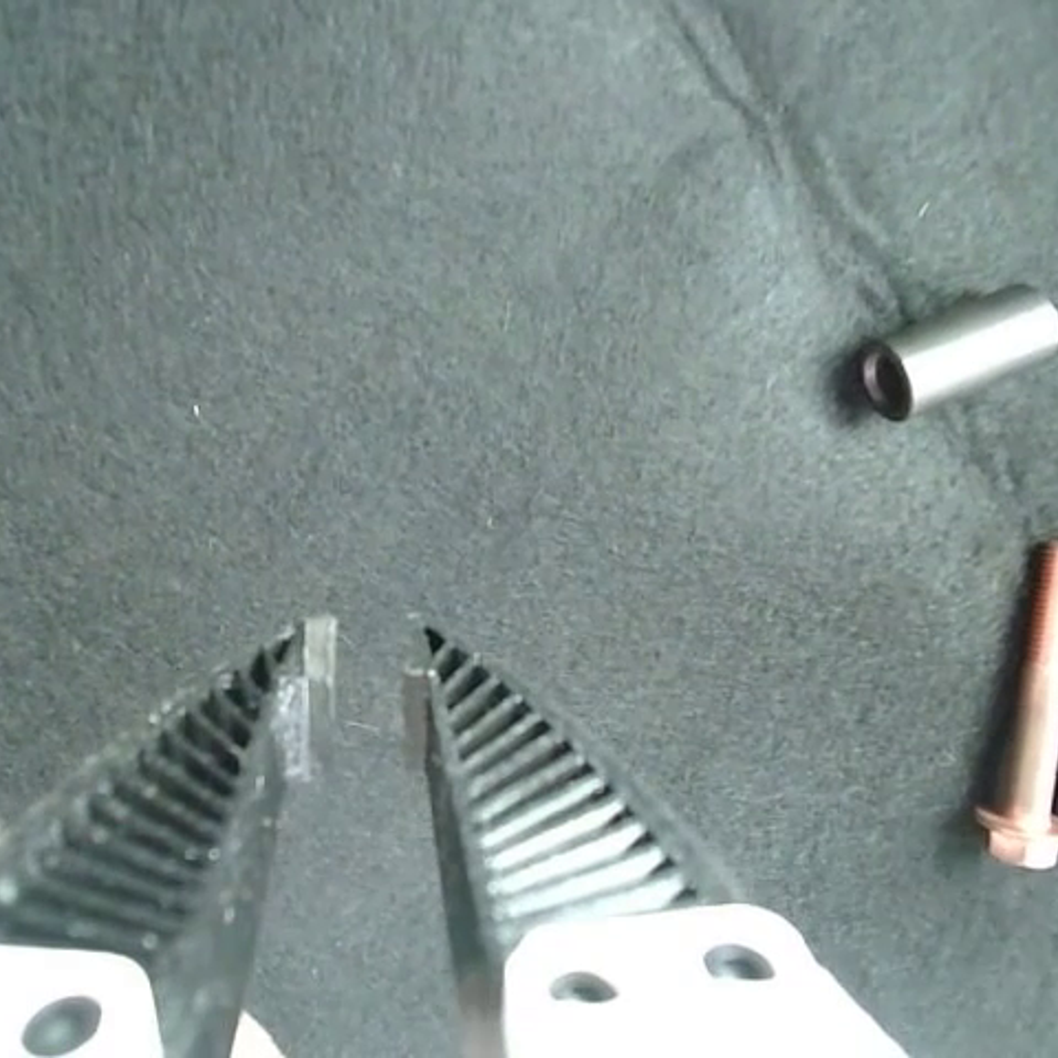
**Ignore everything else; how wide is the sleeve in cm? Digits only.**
1.6

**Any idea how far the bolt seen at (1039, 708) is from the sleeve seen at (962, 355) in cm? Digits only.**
7.9

